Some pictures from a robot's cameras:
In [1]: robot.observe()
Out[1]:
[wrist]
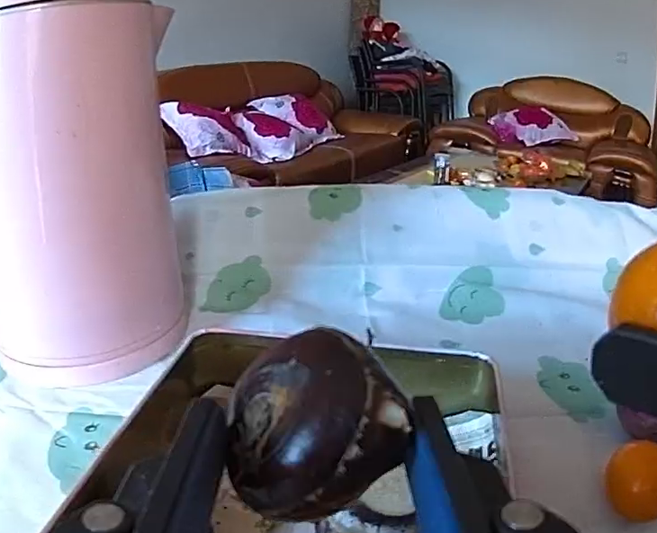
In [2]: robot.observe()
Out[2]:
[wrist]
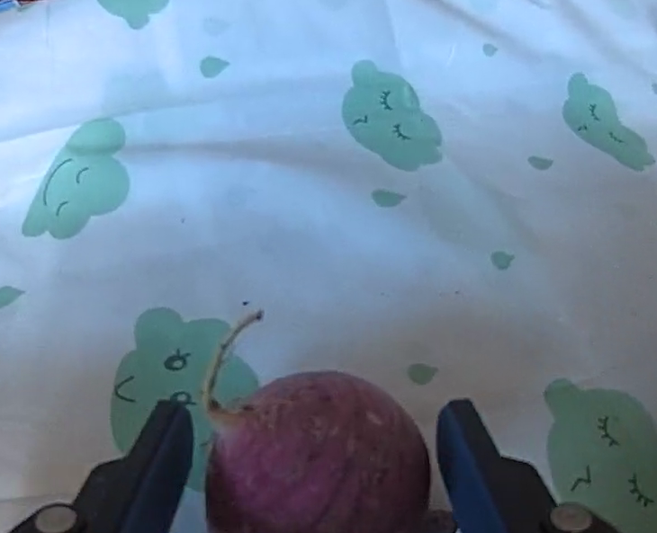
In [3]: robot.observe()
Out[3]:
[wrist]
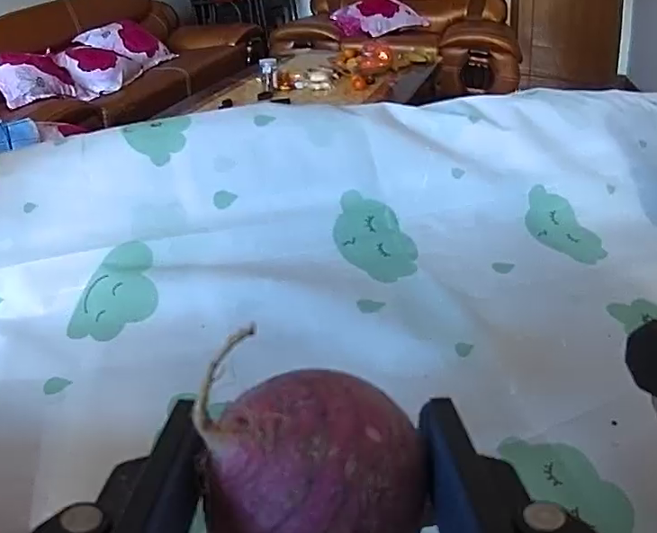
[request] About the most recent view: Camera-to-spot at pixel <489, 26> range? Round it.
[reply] ~314 centimeters
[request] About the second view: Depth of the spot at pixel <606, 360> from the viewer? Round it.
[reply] ~16 centimeters
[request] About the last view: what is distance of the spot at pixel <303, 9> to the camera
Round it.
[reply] ~399 centimeters
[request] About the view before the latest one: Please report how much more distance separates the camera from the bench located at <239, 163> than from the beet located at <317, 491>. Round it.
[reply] ~14 centimeters
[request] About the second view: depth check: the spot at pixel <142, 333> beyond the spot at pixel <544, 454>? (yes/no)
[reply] yes
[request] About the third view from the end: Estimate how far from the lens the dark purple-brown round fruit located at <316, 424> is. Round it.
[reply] ~10 centimeters
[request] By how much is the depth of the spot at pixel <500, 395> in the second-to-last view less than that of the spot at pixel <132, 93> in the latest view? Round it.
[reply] 214 centimeters
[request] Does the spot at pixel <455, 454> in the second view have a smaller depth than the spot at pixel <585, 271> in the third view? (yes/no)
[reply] yes
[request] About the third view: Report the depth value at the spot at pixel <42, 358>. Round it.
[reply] ~24 centimeters
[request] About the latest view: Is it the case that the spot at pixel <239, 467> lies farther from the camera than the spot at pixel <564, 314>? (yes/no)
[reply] no
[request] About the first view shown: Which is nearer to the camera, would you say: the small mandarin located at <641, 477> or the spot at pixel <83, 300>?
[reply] the small mandarin located at <641, 477>
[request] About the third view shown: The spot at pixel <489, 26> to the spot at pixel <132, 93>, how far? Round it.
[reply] ~221 centimeters
